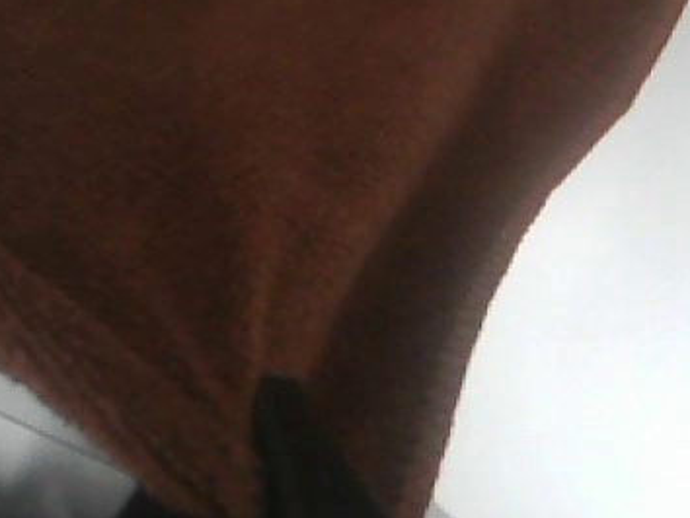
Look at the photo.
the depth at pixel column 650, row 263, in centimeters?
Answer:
Approximately 31.7 cm.
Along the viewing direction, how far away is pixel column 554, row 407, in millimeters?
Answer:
Approximately 336 mm.
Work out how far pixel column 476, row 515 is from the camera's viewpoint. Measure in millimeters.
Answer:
Approximately 355 mm.
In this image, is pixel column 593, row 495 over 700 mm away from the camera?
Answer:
No.
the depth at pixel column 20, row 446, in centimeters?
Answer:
Approximately 62.2 cm.
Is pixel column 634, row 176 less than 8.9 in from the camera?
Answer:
No.
